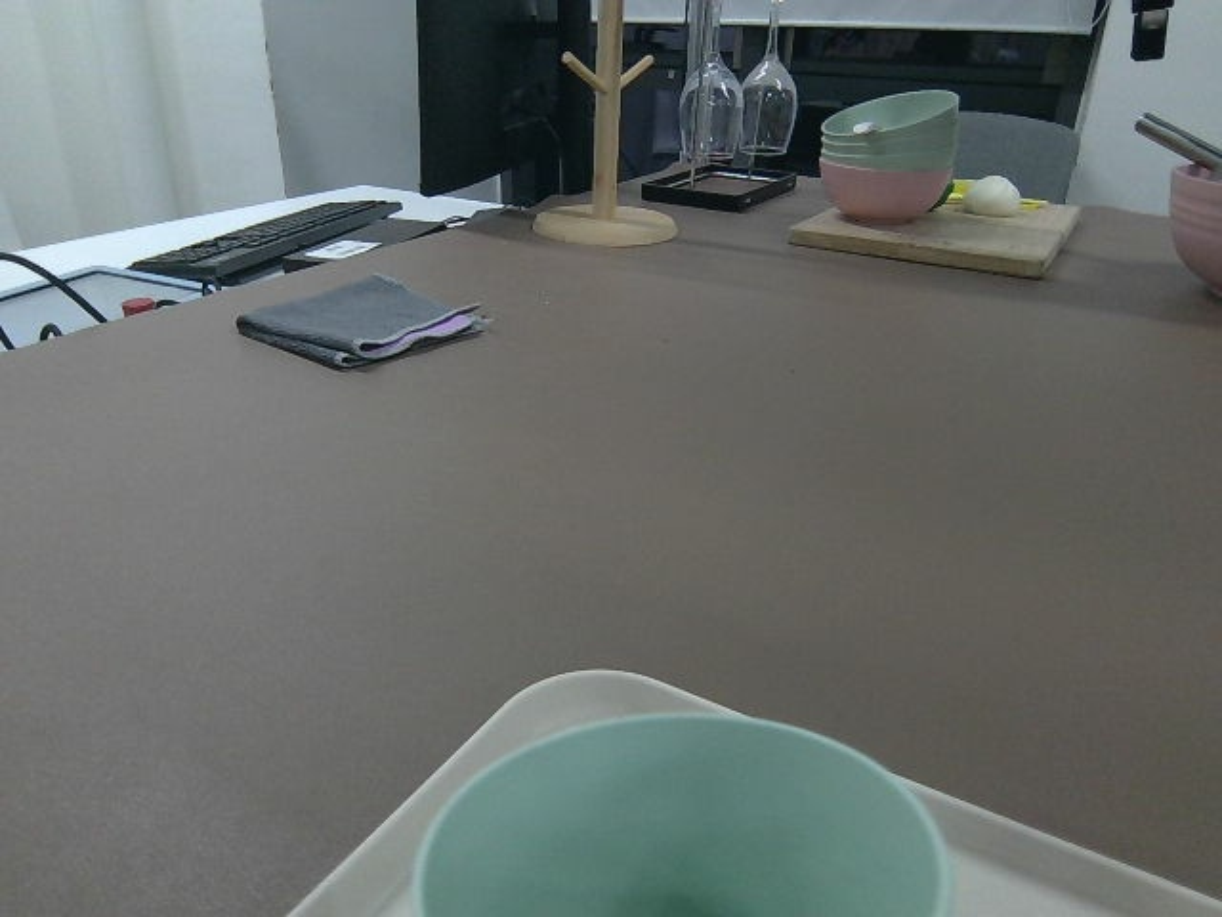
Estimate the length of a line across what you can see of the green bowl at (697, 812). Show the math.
Actual span: about 8.8 cm
Edge pixels: (440, 815), (927, 815)
Span in the image = 927 - 440 = 487 px
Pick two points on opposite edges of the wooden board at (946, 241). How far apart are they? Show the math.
Actual span: about 26.1 cm
Edge pixels: (791, 241), (1064, 241)
Span in the image = 1064 - 791 = 273 px
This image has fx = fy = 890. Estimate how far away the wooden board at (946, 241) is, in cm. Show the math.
Distance = focal length * actual span / span in the image = 890 * 26.1 / 273 = 85.1 cm
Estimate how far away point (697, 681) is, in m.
0.29
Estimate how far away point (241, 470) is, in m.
0.42
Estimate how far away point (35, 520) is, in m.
0.37
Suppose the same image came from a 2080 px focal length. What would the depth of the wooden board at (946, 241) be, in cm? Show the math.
Distance = focal length * actual span / span in the image = 2080 * 26.1 / 273 = 198.9 cm
